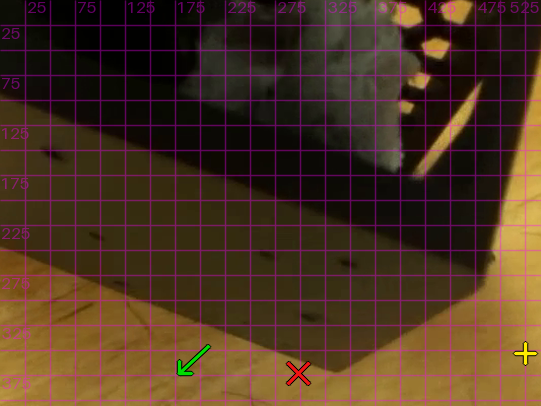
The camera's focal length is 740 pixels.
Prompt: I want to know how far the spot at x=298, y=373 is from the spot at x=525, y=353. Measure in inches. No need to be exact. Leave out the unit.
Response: 3

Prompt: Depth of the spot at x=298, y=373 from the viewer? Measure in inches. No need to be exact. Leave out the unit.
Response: 9

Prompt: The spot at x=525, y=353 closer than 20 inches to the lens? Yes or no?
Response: Yes.

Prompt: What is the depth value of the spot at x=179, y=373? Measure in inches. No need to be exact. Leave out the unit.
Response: 9

